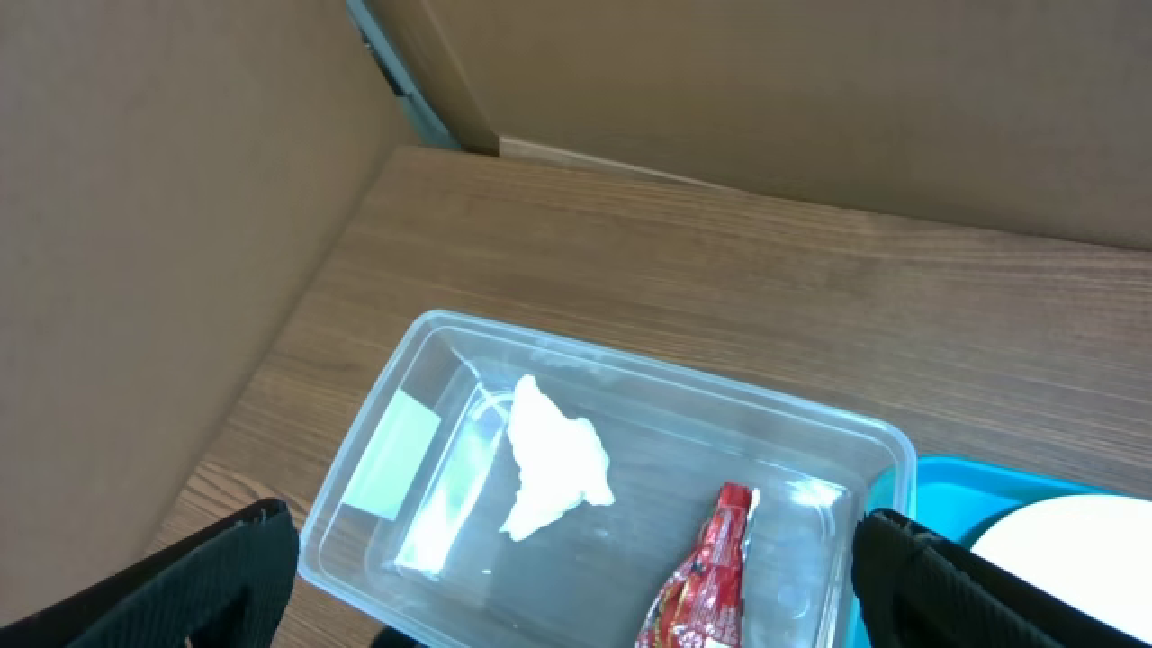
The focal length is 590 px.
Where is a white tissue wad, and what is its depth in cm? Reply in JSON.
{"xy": [558, 450], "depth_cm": 39.3}
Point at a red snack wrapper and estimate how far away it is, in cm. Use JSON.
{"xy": [693, 620], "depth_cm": 34.4}
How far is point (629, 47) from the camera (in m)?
0.464
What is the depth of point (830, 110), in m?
0.427
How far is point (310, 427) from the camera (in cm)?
51.6
